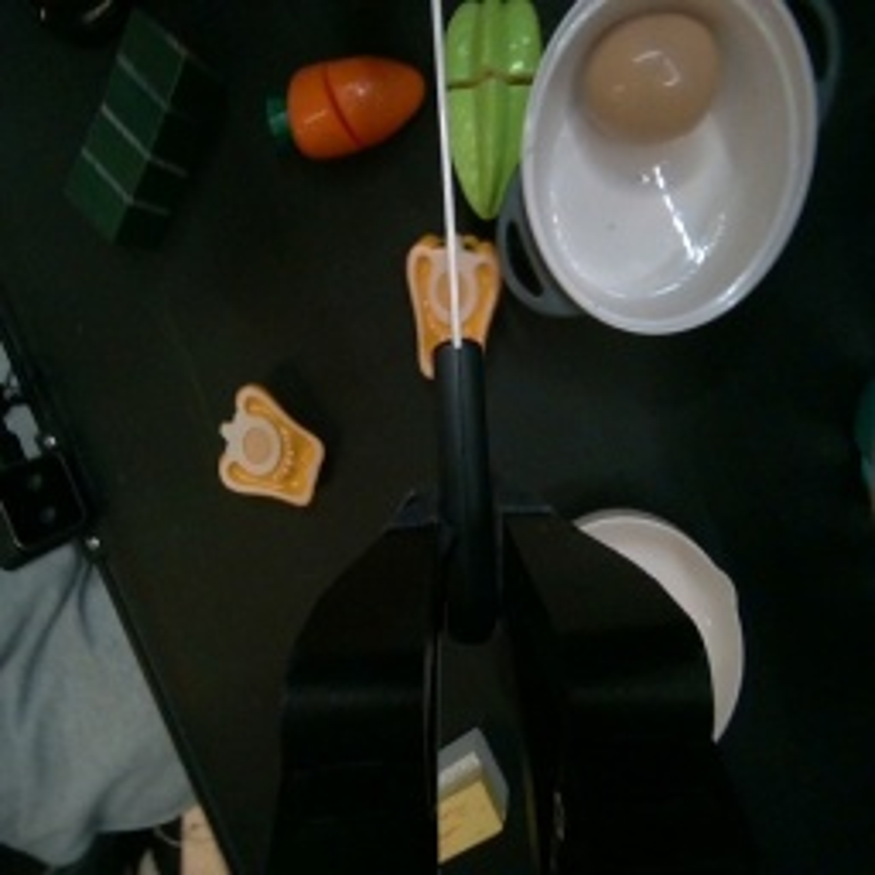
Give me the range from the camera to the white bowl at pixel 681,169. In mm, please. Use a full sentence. The depth of the white bowl at pixel 681,169 is 271 millimeters.
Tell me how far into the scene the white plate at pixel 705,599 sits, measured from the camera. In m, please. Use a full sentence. The distance between the lens and the white plate at pixel 705,599 is 0.267 meters.
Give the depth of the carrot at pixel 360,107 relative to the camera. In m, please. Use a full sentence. The carrot at pixel 360,107 has a depth from the camera of 0.271 meters.
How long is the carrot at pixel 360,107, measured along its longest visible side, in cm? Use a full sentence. At its longest, the carrot at pixel 360,107 measures roughly 7.0 centimeters.
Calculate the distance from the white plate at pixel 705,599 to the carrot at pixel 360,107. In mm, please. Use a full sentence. The estimated distance from the carrot at pixel 360,107 to the white plate at pixel 705,599 is 254 millimeters.
